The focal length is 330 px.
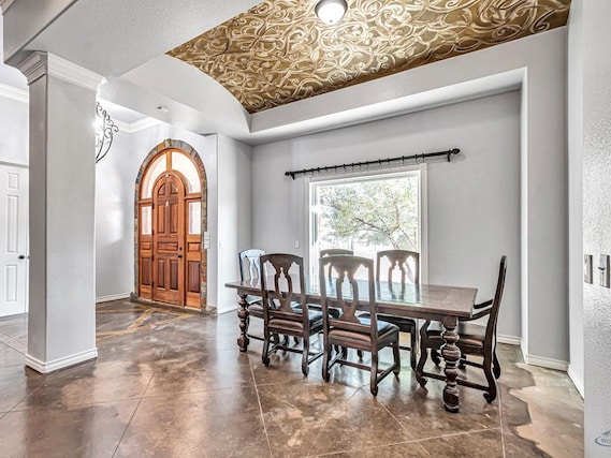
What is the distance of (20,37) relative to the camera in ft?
8.35

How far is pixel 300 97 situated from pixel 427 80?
1.56 metres

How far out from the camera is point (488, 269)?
3.64m

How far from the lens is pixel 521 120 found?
3.42 meters

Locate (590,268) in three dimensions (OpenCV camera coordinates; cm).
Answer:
(103, 14, 124)

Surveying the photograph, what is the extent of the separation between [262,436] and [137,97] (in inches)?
137

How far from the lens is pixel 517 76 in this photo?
3221 millimetres

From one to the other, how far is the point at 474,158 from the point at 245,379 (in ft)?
10.7

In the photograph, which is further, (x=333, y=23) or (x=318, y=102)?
(x=318, y=102)

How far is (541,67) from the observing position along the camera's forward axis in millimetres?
2987

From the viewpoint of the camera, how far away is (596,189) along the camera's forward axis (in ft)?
3.86

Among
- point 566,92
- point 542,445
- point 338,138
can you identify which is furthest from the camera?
point 338,138

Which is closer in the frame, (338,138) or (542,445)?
(542,445)

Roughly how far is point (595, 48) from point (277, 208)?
4208 millimetres

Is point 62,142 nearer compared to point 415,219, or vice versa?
point 62,142

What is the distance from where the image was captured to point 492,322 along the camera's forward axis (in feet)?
7.49

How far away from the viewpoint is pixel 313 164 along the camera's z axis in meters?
4.80

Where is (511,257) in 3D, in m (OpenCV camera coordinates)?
(2.15, 0.30, 3.54)

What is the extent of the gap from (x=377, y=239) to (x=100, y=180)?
184 inches

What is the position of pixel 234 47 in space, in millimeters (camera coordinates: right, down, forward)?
(-735, -1868, 3351)

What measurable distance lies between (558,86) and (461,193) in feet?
4.13

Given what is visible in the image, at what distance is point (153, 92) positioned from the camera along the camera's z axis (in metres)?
3.43

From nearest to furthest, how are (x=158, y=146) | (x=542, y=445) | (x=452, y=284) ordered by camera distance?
(x=542, y=445) < (x=452, y=284) < (x=158, y=146)
